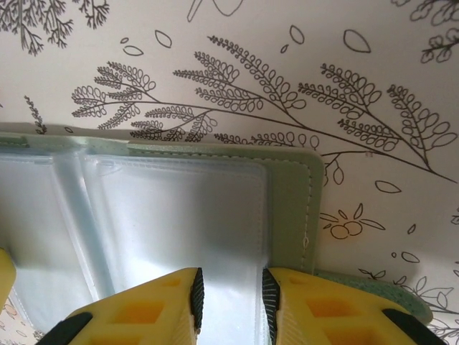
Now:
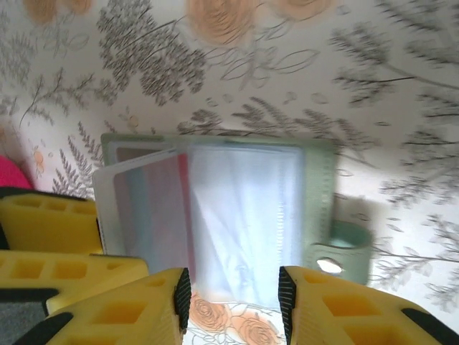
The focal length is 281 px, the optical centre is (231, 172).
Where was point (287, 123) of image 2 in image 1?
[284, 92]
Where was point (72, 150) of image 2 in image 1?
out of view
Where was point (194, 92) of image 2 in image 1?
[95, 25]
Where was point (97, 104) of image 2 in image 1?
out of view
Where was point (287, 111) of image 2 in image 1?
[287, 67]
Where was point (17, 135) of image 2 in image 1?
out of view
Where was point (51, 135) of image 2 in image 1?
out of view
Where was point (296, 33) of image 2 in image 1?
out of view
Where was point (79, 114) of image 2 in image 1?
out of view
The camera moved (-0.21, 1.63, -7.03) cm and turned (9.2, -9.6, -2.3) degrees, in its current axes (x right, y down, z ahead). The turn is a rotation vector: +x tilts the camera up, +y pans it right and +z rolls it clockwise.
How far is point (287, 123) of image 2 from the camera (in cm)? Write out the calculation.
Match in image 1: (284, 92)
Lens distortion: small
Without the rotation = (284, 92) rotated by (-9.2, 9.6, 2.3) degrees = (335, 140)
Parallax in x = 335 − 287 = 48 px
Pixels from centre = 335 − 231 = 104 px
Depth = (focal length × move right − pixels from centre × move ahead) / parallax = (281 × (-0.21) − 104 × (-7.03)) / 48 = (-59.01 − (-731.12)) / 48 = 672.11 / 48 = 14.0 cm
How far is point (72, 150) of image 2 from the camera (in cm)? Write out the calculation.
Match in image 1: out of view, so can't triangulate
Depth ≈ 22.3 cm
